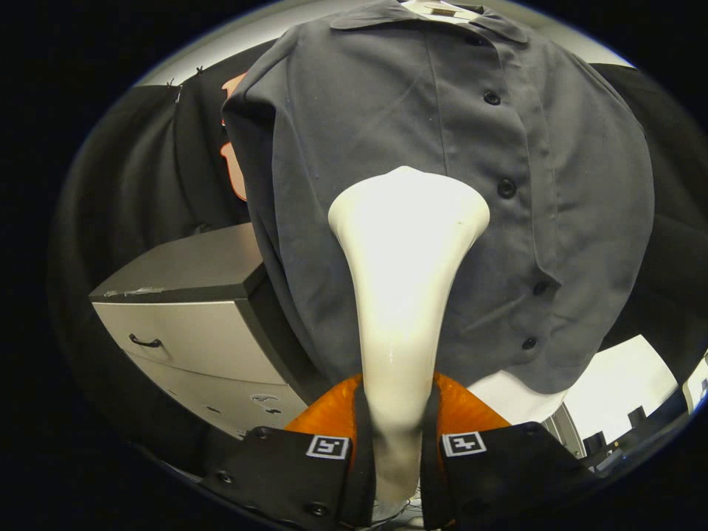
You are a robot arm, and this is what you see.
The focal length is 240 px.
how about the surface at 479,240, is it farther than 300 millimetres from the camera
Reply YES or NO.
NO
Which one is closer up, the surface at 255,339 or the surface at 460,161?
the surface at 460,161
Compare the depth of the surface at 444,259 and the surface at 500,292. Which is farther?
the surface at 500,292
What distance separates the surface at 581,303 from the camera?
165 millimetres
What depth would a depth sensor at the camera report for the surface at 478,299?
184 millimetres
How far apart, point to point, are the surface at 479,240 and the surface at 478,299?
59 millimetres
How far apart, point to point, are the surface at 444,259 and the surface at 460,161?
99 millimetres
